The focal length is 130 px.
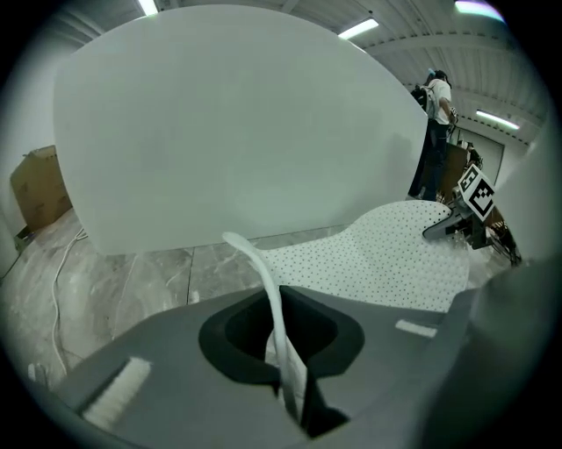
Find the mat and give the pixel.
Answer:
[378, 259]

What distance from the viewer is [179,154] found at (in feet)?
0.728

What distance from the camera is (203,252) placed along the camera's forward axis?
34.6 centimetres

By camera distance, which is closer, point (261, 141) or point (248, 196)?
point (261, 141)

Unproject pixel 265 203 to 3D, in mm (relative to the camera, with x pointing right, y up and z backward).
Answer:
(-36, 54, -361)

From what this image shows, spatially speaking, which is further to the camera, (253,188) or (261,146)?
(253,188)

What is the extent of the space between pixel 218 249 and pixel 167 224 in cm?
15.8

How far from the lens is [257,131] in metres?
0.250

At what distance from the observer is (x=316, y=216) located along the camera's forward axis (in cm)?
44.5

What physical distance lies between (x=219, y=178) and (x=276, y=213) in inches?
7.30

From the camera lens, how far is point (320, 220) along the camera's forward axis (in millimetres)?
462

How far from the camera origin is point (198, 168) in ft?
0.835

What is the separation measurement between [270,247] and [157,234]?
13.02 inches

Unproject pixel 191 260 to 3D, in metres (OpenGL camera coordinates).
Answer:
(-0.240, -0.107, -0.321)

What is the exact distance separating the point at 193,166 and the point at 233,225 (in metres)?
0.187

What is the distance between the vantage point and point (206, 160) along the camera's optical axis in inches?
9.91

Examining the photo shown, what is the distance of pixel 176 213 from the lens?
0.290 metres
